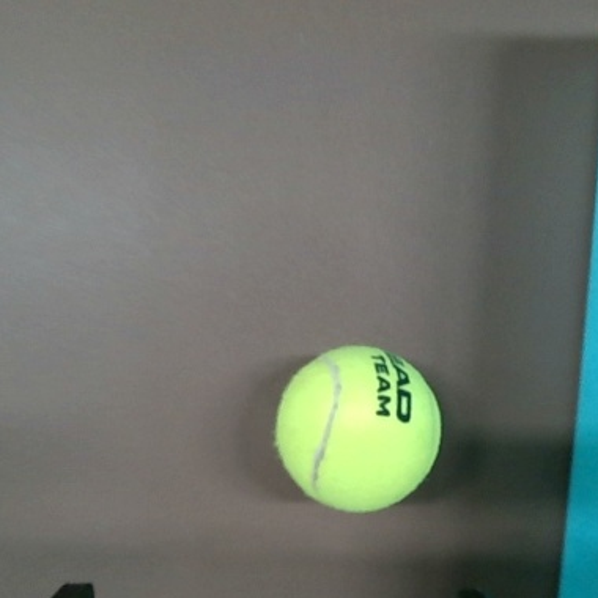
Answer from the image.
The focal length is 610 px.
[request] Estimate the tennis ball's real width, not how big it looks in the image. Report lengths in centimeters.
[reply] 6.5
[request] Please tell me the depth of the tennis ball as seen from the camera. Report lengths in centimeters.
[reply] 22.9
